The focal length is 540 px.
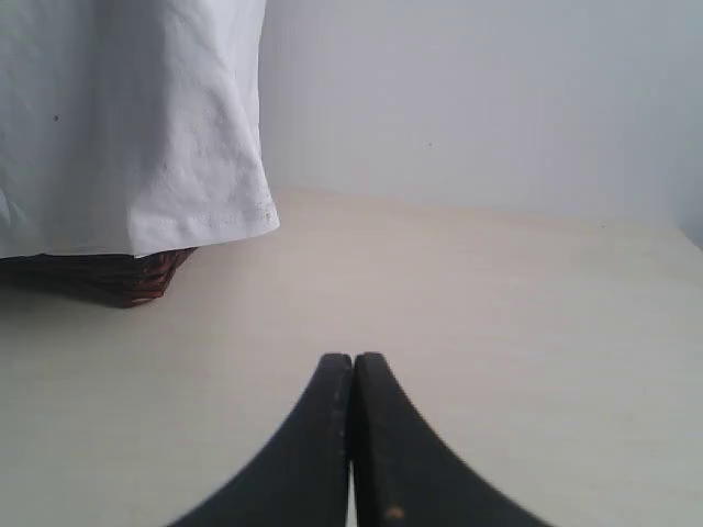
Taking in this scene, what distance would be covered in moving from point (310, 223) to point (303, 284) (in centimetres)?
11.4

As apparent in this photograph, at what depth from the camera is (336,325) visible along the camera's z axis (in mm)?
422

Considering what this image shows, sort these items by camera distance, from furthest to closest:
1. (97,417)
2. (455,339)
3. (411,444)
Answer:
(455,339)
(97,417)
(411,444)

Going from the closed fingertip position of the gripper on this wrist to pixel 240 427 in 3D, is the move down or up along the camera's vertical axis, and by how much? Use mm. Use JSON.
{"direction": "down", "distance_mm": 81}

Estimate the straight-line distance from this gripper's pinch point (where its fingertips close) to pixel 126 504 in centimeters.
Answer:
22.1

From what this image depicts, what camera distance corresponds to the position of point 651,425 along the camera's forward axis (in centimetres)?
37.5

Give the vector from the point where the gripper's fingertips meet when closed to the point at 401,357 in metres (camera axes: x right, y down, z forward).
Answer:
(0.039, 0.054, 0.278)

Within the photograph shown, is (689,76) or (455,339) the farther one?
(689,76)

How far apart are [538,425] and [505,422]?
2.3 centimetres

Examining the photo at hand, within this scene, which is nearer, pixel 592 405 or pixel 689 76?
pixel 592 405

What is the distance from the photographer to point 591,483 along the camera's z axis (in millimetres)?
328

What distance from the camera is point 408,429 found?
0.085 metres

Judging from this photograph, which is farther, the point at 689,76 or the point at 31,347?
the point at 689,76

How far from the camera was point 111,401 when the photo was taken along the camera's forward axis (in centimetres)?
33.5

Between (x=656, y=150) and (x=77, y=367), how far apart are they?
2.141ft

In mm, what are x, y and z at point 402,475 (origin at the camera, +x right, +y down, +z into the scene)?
(7, 31, 72)

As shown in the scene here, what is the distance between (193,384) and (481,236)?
0.349m

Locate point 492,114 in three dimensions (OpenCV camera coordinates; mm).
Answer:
(168, -149, 639)

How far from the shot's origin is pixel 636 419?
14.86 inches

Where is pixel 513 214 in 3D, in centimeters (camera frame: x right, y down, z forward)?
(19.6, -3.2, 64.7)

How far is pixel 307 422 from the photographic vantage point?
8.7 centimetres

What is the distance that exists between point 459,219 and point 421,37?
0.669 ft

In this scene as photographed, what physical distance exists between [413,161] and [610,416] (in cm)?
37.9

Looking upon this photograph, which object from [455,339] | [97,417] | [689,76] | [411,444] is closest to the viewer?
[411,444]

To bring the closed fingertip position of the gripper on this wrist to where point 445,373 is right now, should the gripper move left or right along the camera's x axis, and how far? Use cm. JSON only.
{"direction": "right", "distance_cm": 7.0}

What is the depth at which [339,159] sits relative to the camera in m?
0.671

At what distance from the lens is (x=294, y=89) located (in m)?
0.632
